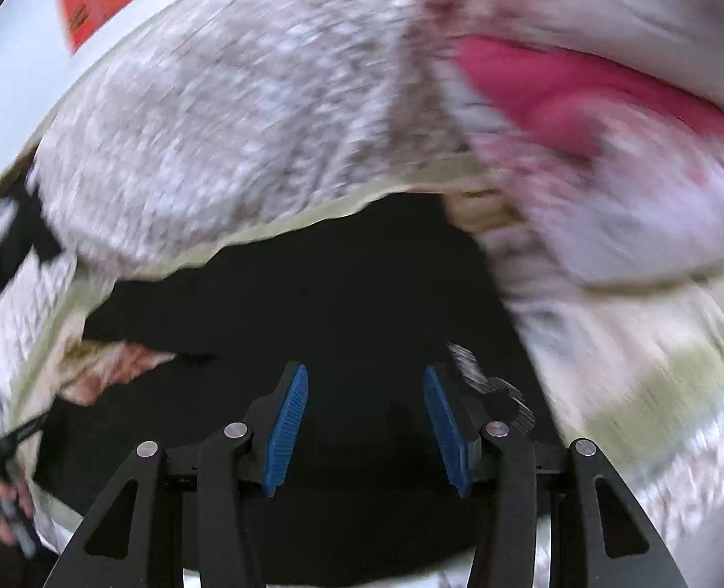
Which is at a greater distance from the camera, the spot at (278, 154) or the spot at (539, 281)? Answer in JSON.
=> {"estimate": "spot at (278, 154)"}
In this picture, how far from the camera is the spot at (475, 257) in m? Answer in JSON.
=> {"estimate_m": 0.255}
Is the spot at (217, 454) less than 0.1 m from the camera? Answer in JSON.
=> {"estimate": true}
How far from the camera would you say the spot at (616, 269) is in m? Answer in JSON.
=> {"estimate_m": 0.165}
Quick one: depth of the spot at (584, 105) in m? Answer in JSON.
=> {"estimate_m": 0.155}
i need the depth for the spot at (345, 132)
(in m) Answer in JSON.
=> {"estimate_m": 0.442}
